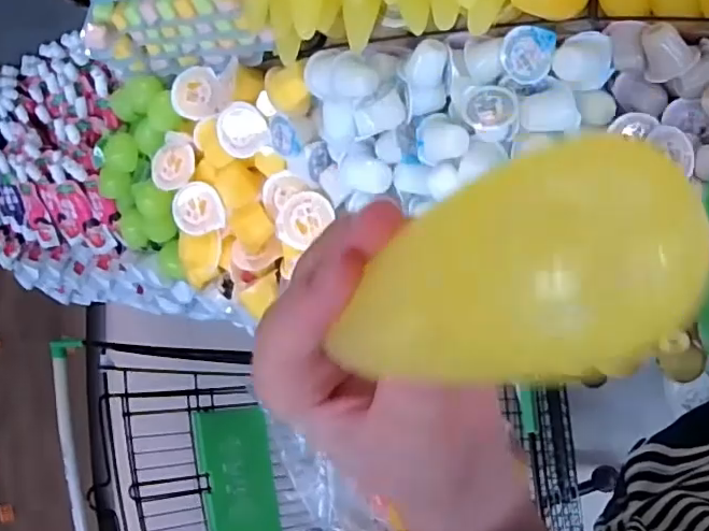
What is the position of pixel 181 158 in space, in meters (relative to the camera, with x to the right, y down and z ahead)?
(-0.199, -0.114, 0.719)

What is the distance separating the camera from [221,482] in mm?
1190

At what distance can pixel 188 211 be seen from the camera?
721 mm

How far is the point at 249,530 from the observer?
1202mm

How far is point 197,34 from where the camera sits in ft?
2.17

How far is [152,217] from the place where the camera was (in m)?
0.75

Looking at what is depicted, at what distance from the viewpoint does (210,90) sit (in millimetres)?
702

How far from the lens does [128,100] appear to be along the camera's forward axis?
0.74 meters

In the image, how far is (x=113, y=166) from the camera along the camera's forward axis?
2.471ft

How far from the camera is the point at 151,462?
44.31 inches
